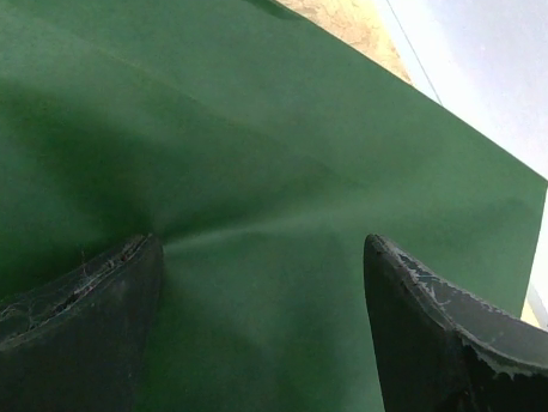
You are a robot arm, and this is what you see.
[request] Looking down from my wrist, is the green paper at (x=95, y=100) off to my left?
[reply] Yes
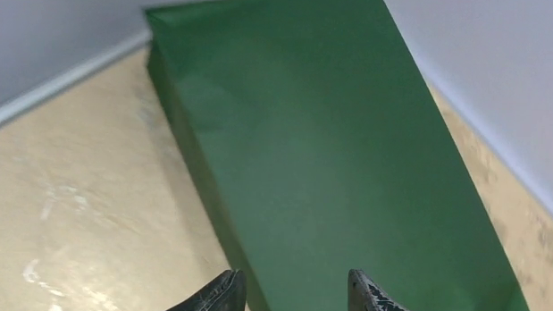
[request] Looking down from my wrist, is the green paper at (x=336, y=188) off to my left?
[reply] No
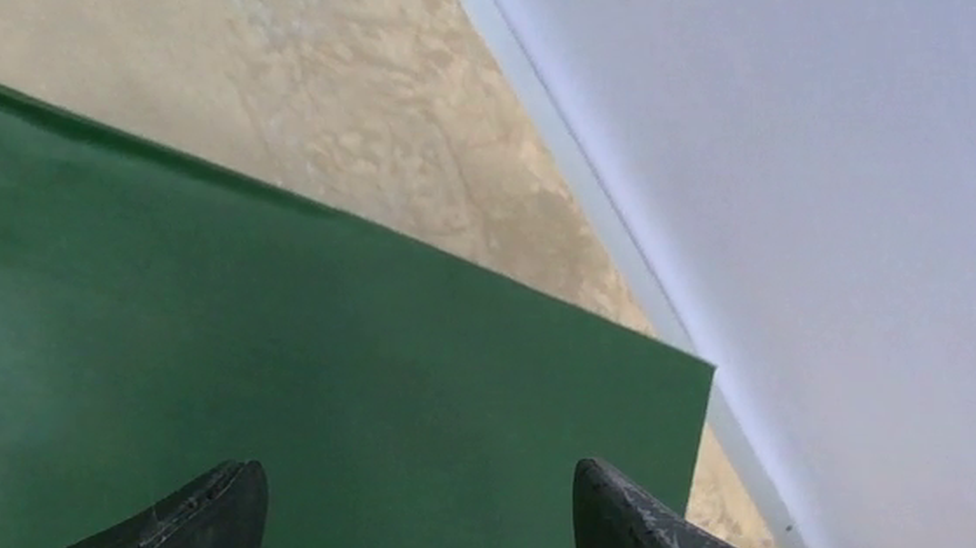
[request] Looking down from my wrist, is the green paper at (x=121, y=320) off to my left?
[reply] Yes
